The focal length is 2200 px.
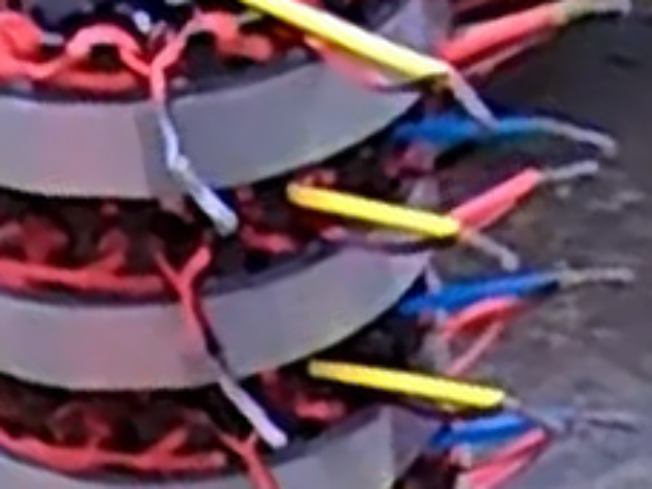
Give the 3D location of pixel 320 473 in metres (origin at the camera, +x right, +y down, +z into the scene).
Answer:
(-0.001, 0.037, 0.356)

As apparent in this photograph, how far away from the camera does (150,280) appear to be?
1.086 ft

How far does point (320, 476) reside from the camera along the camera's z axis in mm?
356

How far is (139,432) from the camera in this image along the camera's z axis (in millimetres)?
351

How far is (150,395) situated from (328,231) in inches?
1.50

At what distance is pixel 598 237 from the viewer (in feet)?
2.361

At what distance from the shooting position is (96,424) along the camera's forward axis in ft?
1.167

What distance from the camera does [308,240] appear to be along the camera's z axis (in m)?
0.340

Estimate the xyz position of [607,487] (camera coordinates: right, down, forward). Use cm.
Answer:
(7.5, 6.5, 59.5)

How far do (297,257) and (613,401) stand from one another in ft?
1.021

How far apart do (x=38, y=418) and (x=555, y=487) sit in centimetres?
26.4

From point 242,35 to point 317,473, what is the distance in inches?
3.05

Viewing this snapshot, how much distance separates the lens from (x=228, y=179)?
0.322 metres

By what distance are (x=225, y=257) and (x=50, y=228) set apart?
2.8 centimetres

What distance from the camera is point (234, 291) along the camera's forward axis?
1.100ft

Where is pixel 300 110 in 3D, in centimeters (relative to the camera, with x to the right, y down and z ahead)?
(-0.4, -2.0, 32.3)

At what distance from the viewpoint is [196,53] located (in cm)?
31.8
